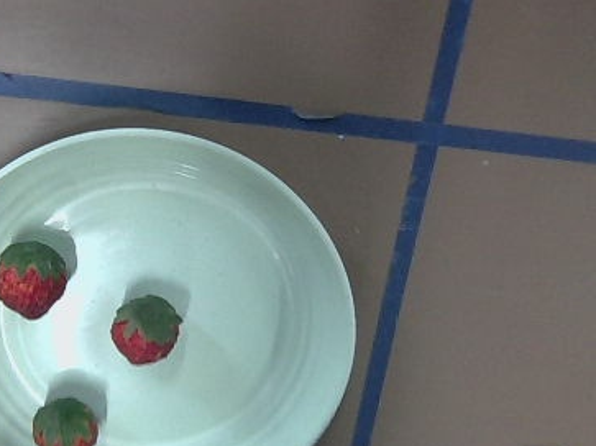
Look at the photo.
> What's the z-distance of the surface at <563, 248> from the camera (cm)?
Roughly 38.3 cm
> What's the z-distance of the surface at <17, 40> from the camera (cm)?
Roughly 32.0 cm
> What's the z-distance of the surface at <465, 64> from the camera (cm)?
Roughly 34.9 cm
